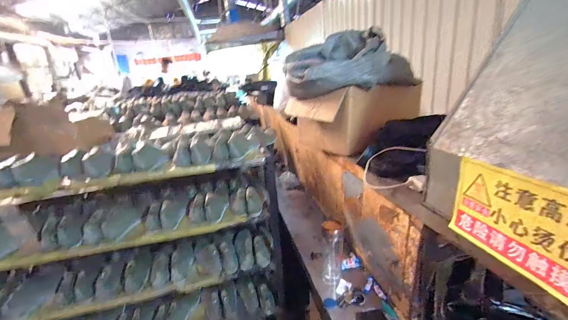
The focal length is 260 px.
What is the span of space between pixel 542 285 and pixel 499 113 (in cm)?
26.2

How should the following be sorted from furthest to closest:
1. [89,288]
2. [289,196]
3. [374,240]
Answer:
[289,196] > [89,288] > [374,240]

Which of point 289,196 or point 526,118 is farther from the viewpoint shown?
point 289,196

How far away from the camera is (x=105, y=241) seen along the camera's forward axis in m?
0.904

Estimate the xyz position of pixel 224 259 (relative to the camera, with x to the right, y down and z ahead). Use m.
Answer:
(-0.236, 0.390, 1.040)

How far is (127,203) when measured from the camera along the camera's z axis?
1.103 m

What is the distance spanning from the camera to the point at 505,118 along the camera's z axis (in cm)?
42.9

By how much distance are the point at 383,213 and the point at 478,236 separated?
0.290 m

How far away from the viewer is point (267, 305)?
111.4cm

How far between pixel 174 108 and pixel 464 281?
196.9cm

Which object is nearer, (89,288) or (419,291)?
(419,291)

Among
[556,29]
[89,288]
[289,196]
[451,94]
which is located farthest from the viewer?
[289,196]

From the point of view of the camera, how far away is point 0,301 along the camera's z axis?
0.899 meters

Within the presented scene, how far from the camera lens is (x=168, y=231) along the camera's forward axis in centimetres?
93.2

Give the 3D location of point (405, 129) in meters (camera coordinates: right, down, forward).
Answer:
(0.346, -0.086, 0.753)

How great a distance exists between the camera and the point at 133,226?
93.7 cm

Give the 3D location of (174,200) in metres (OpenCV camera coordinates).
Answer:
(-0.504, 0.185, 1.215)

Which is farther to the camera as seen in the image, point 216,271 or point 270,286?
point 270,286

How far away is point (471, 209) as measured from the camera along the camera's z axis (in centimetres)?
47.7

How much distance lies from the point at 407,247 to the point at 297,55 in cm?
75.2

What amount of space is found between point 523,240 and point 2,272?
1.449 m

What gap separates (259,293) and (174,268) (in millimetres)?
368

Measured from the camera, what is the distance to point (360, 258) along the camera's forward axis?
3.029 feet
